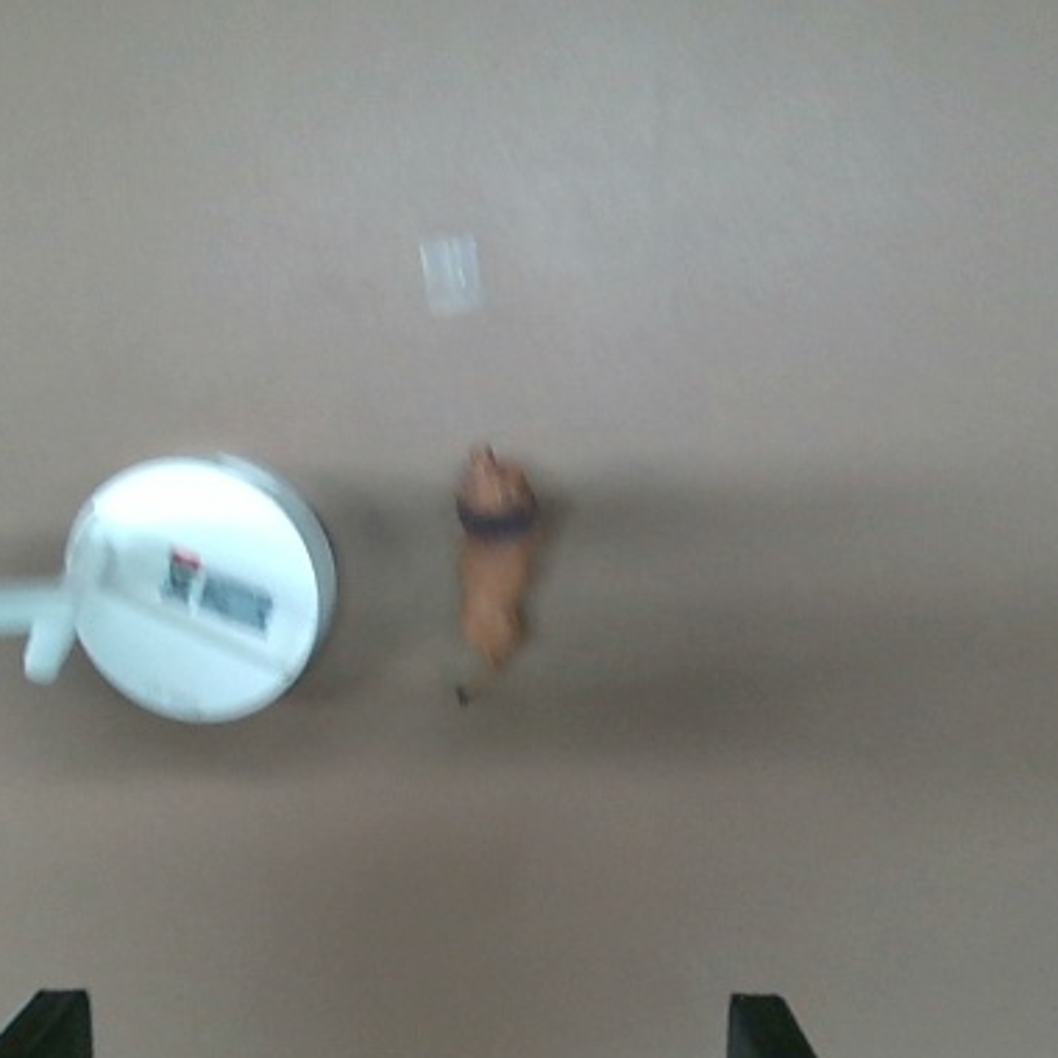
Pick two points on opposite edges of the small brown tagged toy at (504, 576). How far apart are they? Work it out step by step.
True size ≈ 2.9 cm
Opposite edges: (460, 576), (530, 576)
Size in pixels = 530 - 460 = 70 px
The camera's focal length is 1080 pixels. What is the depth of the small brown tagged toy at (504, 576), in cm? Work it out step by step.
Depth = focal length × true size / size in pixels = 1080 × 2.9 / 70 = 44.7 cm
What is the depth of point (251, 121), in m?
0.458
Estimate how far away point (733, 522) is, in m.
0.488
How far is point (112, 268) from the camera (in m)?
0.479
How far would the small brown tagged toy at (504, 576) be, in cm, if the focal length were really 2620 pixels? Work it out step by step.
Depth = focal length × true size / size in pixels = 2620 × 2.9 / 70 = 108.5 cm
